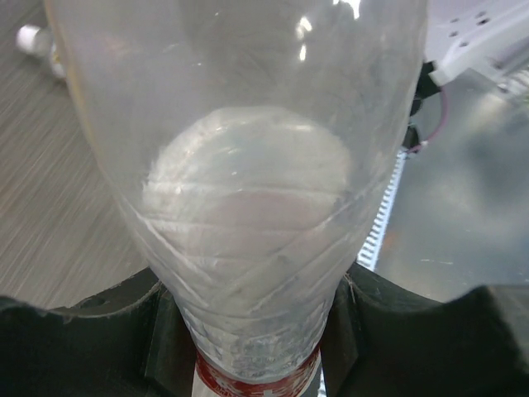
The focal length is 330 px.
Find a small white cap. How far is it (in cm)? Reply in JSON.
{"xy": [26, 35], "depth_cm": 38.5}
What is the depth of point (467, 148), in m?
0.591
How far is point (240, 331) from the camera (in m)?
0.064
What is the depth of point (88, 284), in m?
0.365
